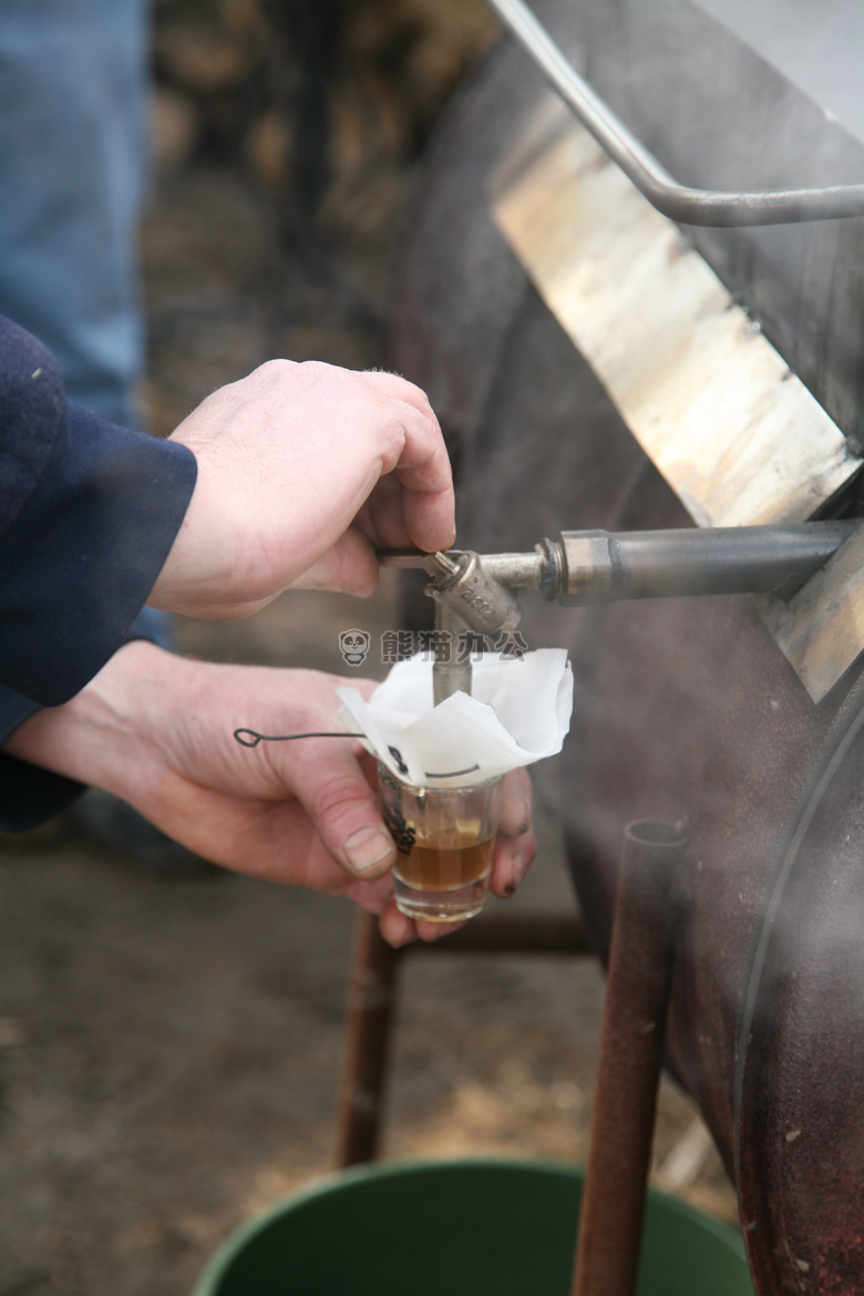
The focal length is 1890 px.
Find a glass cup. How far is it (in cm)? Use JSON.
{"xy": [441, 845], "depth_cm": 75.2}
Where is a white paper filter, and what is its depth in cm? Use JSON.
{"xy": [464, 721], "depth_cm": 69.6}
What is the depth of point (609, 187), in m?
0.917
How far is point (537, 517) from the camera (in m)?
0.937
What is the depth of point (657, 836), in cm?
73.0
